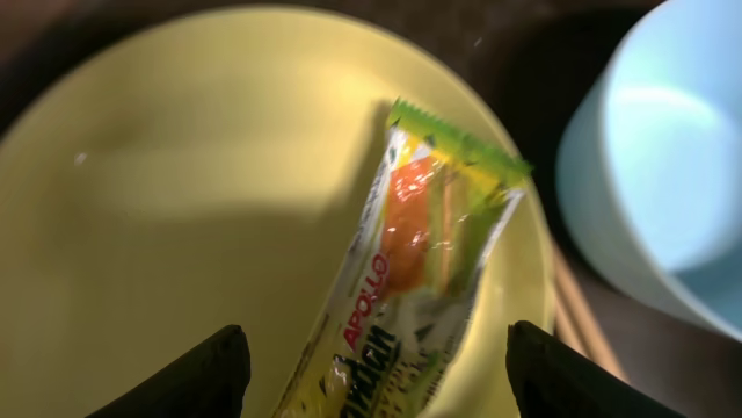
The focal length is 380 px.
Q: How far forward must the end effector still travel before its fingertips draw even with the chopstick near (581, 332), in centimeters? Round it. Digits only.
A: 4
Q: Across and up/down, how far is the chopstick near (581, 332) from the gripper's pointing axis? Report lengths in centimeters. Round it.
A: right: 8 and down: 3
